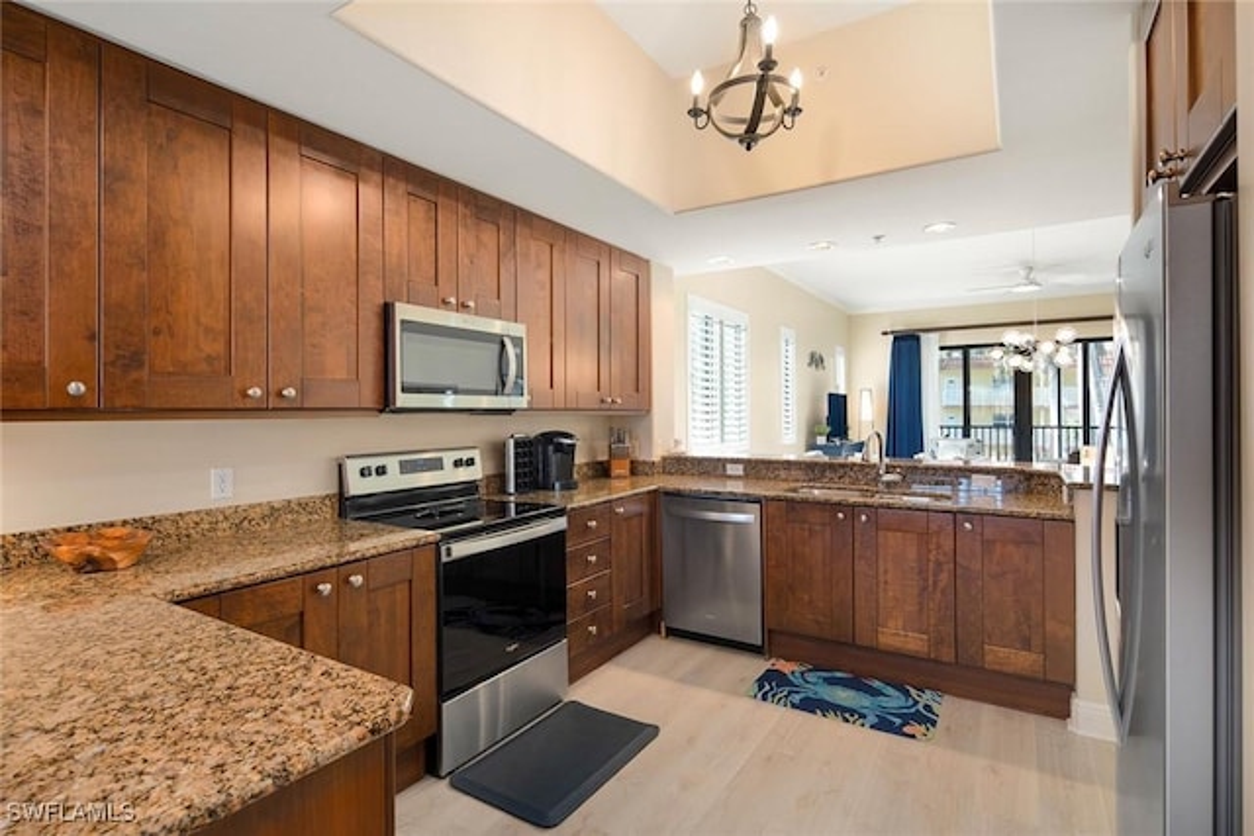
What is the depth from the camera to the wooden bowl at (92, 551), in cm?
176.6
